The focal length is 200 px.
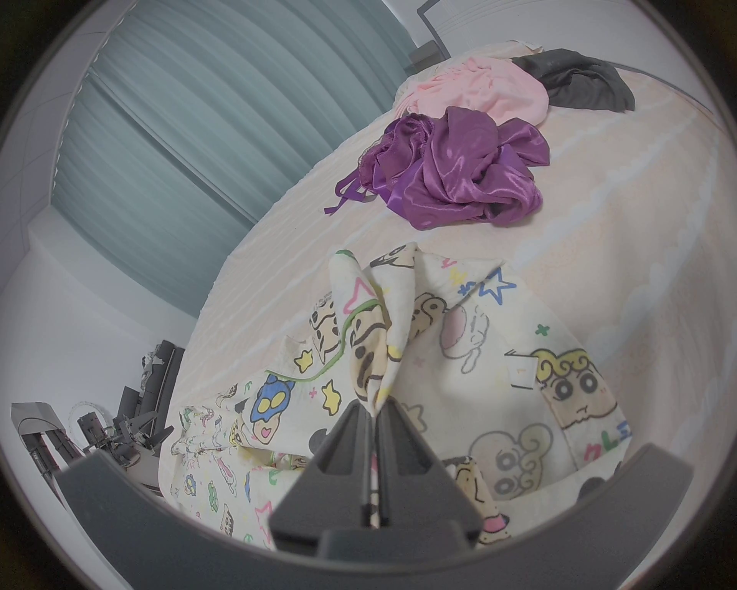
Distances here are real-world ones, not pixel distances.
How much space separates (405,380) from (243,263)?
74.2 cm

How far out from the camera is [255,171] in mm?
1147

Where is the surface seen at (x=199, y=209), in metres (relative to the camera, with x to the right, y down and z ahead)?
(-1.346, -0.679, 1.206)

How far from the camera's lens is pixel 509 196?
10.3 centimetres

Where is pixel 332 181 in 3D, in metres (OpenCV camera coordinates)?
(-0.094, -0.306, 0.487)

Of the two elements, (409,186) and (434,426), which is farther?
(409,186)

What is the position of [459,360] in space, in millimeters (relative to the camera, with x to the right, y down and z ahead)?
(54, 38, 108)

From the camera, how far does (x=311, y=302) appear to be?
22.2 cm

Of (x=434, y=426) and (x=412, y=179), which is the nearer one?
(x=434, y=426)

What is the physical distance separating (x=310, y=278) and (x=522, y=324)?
231 mm

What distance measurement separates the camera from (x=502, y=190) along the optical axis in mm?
104

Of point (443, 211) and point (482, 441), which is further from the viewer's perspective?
point (443, 211)

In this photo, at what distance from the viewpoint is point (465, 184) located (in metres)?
0.122

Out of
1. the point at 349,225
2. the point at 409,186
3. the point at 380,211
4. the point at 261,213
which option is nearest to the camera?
the point at 409,186

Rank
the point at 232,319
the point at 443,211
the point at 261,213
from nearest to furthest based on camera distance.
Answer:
1. the point at 443,211
2. the point at 232,319
3. the point at 261,213

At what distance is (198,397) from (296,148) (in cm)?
144.5

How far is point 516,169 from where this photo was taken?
4.66 inches

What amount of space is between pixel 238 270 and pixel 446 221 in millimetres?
741

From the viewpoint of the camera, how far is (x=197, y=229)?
4.273ft

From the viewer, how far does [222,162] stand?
1035mm

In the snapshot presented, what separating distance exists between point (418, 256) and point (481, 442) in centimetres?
11.5

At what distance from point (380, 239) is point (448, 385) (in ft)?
0.510

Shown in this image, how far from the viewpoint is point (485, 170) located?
0.119 m
